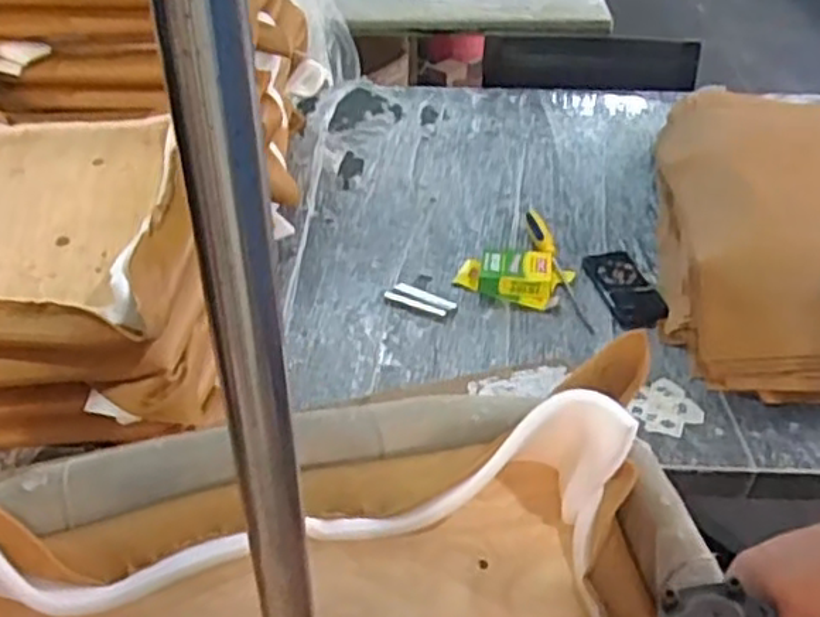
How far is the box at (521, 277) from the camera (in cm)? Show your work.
Endpoints: (459, 267), (557, 298)
Physical span ≈ 16.3 cm
Span in pixels = √((557 - 459)² + (298 - 267)²) = 103 px
Focal length ≈ 860 px
Depth = focal length × physical span / span in pixels = 860 × 16.3 / 103 = 136.1 cm
